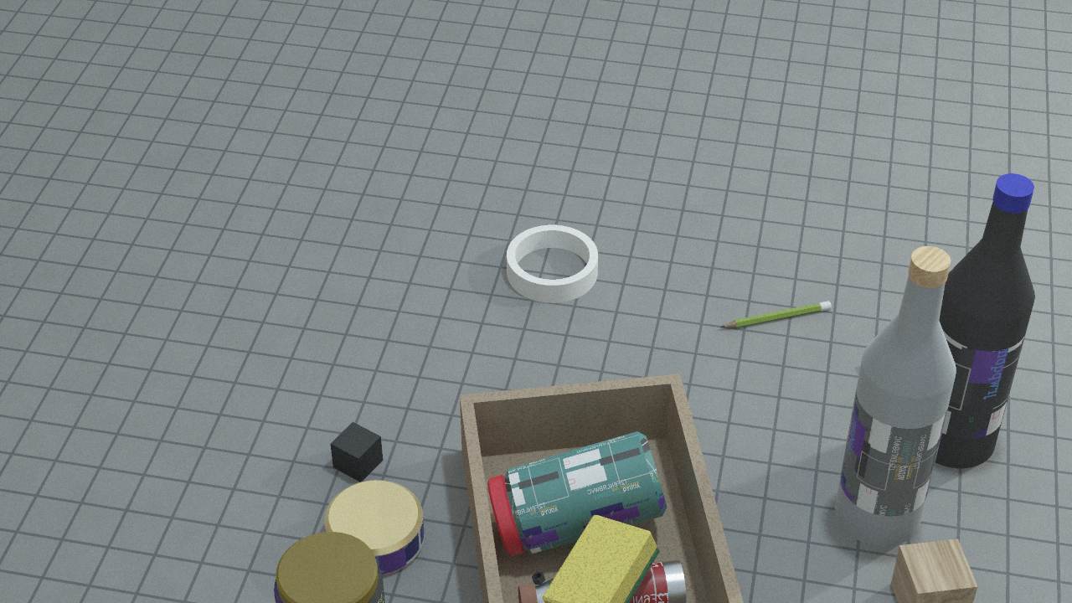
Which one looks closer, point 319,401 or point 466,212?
point 319,401

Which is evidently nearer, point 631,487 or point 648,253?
point 631,487

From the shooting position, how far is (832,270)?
5.789ft

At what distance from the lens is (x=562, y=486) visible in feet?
4.722

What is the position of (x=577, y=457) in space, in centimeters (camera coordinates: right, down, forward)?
(3.5, 13.2, 145.4)

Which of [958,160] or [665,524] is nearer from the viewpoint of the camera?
[665,524]

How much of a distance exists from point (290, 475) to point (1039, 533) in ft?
2.197

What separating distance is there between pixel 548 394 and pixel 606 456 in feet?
0.352

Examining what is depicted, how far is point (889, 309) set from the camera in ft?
5.646

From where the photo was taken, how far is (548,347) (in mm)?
1681

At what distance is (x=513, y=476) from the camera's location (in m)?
1.455

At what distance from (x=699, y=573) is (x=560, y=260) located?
0.425 m

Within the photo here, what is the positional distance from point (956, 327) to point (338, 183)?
716mm

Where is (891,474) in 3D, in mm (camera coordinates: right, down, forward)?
(297, 145, 1436)

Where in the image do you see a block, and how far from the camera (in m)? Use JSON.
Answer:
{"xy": [357, 451], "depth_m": 1.537}

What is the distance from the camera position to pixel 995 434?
1.552m

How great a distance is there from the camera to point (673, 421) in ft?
5.055

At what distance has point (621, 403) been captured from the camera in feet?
5.081

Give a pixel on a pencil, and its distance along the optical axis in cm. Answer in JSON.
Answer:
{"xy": [779, 315], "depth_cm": 170.4}
